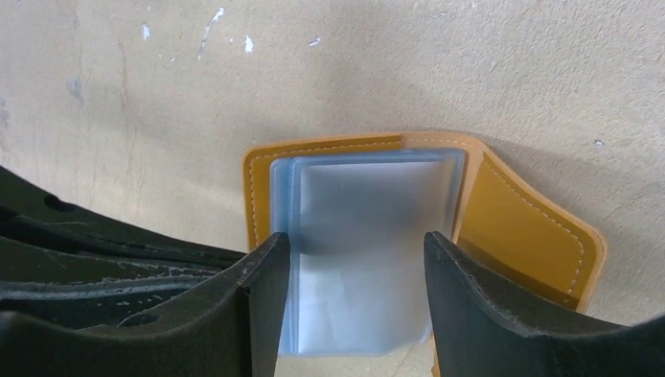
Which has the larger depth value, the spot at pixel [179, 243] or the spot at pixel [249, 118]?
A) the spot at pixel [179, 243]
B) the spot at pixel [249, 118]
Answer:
B) the spot at pixel [249, 118]
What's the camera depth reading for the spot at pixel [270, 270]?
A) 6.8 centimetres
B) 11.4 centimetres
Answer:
B) 11.4 centimetres
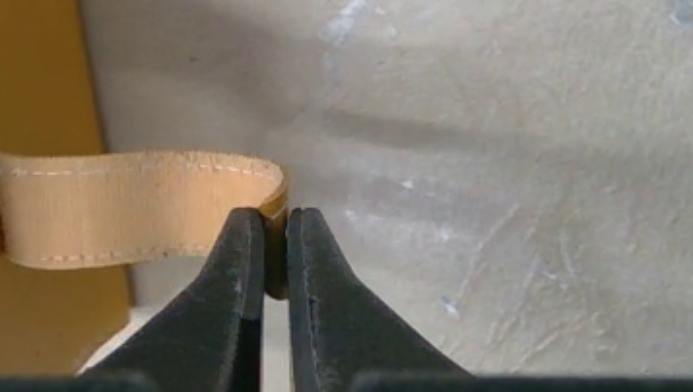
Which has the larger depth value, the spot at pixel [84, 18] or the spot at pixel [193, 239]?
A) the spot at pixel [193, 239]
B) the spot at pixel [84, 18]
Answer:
B) the spot at pixel [84, 18]
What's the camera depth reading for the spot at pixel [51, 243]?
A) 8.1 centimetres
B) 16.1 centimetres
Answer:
B) 16.1 centimetres
